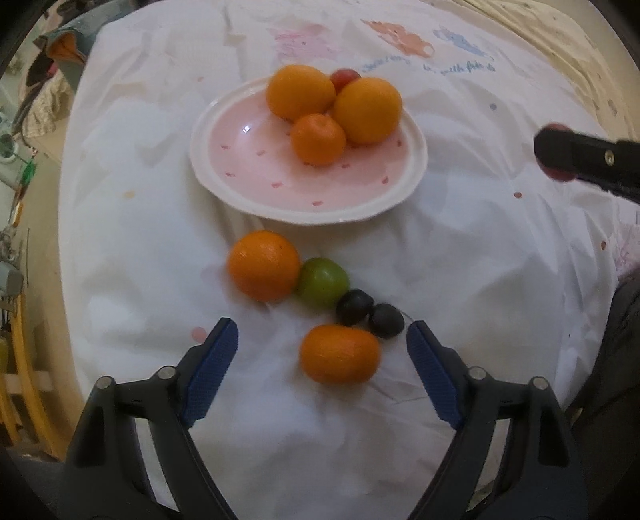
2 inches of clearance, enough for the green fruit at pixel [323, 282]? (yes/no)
yes

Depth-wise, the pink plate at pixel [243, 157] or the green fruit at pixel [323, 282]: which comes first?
the green fruit

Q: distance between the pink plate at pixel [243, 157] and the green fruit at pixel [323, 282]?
12.8 centimetres

